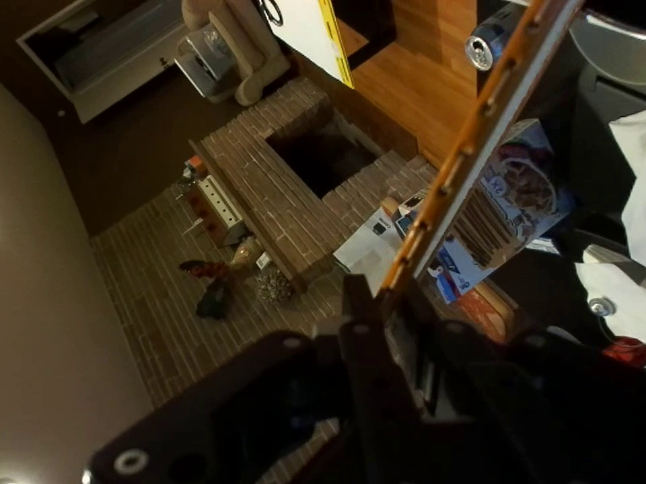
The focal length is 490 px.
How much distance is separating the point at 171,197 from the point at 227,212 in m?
0.660

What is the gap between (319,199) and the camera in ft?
11.889

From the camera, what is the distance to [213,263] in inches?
143.19

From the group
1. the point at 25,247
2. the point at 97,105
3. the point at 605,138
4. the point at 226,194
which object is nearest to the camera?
the point at 605,138

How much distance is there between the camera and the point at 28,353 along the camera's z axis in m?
2.320

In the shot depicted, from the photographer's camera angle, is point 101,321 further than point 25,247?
Yes

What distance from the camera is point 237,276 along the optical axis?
3.651 meters

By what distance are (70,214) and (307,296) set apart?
2.298 metres

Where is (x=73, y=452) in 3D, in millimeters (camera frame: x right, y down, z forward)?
(-1133, 959, 2171)

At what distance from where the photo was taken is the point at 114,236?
13.425 ft

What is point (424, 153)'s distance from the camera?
3.257m

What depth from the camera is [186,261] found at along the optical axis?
377.2 centimetres

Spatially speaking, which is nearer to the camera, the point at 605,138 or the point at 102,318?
the point at 605,138

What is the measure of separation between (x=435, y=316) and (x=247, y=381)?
0.194 ft

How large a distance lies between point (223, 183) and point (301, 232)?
34.26 inches

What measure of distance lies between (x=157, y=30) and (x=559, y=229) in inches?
199.03

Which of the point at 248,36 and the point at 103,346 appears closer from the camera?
the point at 103,346

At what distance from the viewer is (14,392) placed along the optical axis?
6.719 ft

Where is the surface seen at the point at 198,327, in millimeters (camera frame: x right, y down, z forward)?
(-905, 625, 3533)

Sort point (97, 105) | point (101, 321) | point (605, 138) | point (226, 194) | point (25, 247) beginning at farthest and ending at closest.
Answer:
point (97, 105), point (226, 194), point (101, 321), point (25, 247), point (605, 138)

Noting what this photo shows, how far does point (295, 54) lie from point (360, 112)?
0.877 metres

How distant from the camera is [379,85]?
320.4 cm

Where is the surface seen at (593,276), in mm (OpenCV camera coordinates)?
(496, 64, 941)
